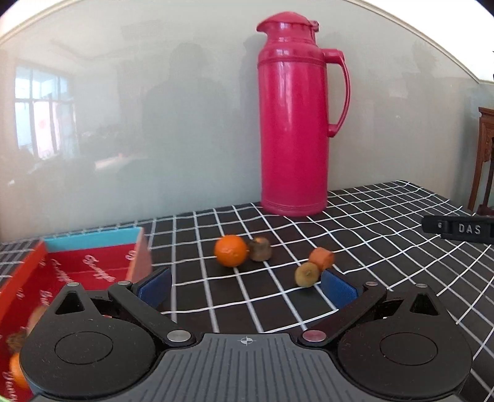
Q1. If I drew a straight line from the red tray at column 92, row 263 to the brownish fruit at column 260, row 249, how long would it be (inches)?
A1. ~9.2 in

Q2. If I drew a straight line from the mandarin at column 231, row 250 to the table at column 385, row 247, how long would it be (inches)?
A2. ~8.9 in

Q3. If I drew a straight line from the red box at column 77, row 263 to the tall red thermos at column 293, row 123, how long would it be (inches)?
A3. ~15.7 in

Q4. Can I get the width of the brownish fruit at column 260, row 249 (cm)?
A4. ~2.9 cm

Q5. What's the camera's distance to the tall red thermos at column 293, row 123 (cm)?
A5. ~35.8 cm

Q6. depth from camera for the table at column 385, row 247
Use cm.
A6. ~29.5 cm

